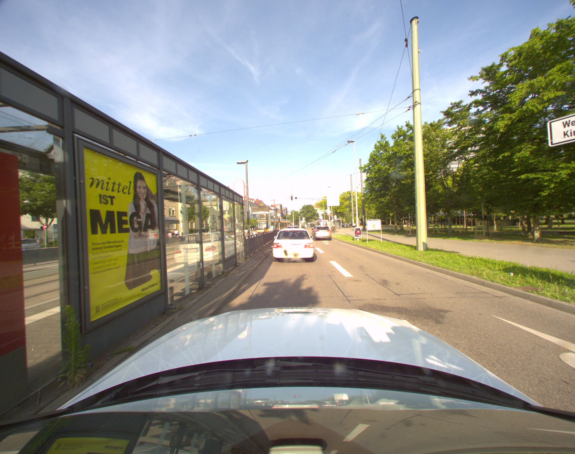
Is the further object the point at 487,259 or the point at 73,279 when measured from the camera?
the point at 487,259

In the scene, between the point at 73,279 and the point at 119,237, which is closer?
the point at 73,279

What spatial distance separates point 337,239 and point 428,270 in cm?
1601

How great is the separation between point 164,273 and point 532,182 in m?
15.7

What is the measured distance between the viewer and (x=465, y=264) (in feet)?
23.4

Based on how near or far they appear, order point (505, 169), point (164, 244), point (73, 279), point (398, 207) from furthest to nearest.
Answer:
1. point (398, 207)
2. point (505, 169)
3. point (164, 244)
4. point (73, 279)

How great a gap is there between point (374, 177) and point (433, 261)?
58.9 ft

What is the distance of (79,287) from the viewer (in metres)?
2.01

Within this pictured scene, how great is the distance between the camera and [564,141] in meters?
4.13

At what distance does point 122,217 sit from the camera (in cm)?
262

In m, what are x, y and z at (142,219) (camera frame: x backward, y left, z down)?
(-2.93, 2.02, -0.09)

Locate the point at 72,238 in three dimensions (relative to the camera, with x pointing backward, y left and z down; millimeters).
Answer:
(-2049, 2083, 120)

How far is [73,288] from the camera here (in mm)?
1955

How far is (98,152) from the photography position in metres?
2.27

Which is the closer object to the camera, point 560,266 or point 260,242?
point 560,266

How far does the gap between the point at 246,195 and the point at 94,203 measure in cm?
855

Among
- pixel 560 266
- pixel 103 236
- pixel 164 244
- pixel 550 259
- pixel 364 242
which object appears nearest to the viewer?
pixel 103 236

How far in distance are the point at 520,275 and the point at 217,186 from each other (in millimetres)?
8124

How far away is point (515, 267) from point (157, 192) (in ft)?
28.6

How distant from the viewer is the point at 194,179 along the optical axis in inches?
181

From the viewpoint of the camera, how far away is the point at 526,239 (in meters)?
12.1

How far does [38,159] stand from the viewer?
3.25 metres

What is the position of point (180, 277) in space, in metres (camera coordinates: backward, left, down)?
(-4.15, 2.14, 0.99)
